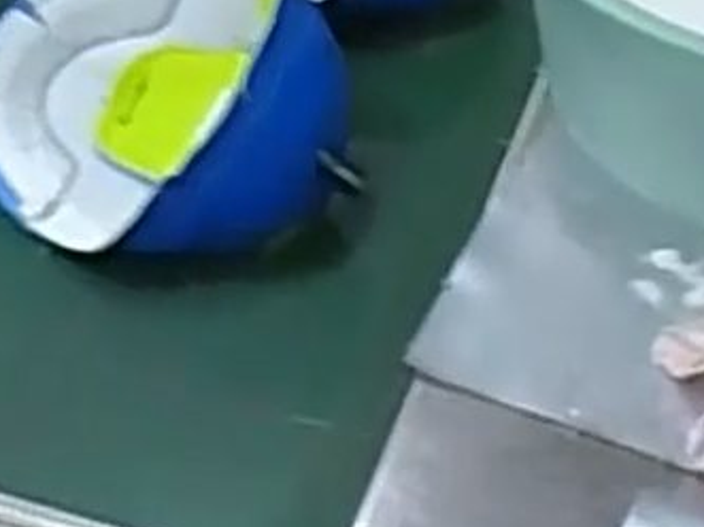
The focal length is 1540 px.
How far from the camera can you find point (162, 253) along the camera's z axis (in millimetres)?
690

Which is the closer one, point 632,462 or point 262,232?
point 632,462

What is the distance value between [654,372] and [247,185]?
189mm

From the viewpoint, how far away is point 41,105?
2.472 feet

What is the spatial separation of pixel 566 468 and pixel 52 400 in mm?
215

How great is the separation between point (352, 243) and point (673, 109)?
0.157 metres

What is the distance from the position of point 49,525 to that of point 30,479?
0.093 ft

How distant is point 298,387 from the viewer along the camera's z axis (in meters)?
0.655

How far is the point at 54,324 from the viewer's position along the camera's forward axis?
0.678m

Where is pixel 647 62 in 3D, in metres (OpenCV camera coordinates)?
(0.132, -0.090, 0.676)

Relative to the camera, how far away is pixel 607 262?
26.28 inches

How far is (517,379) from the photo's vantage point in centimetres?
61.9

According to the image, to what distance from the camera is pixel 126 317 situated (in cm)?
68.4

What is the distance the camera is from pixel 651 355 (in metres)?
0.627

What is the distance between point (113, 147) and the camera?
29.05 inches

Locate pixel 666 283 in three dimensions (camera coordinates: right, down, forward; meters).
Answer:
(0.136, 0.009, 0.659)

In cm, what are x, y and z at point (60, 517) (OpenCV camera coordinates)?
(-11.1, 9.7, 61.4)

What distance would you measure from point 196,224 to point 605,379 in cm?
18.6

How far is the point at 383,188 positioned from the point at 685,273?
14.7 centimetres
